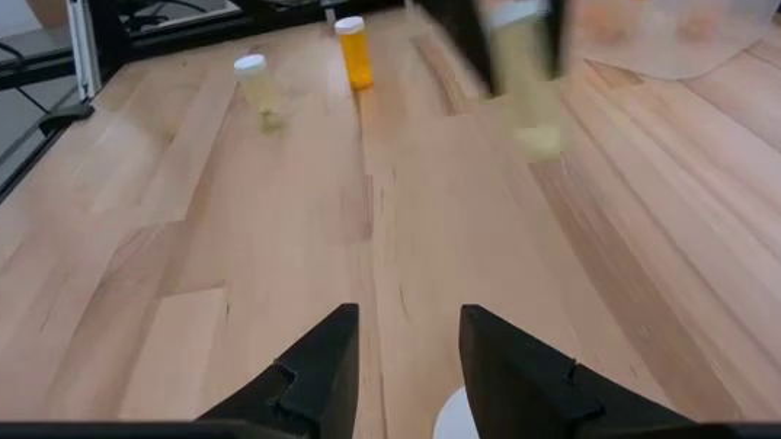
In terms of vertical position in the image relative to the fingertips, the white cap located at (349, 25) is further up.
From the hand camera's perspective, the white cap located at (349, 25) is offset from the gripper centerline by 0.087 metres up.
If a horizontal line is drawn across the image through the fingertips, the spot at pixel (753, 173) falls above it.
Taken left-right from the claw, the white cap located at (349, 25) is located 0.032 metres to the left.
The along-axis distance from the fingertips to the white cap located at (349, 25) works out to 0.367 metres.
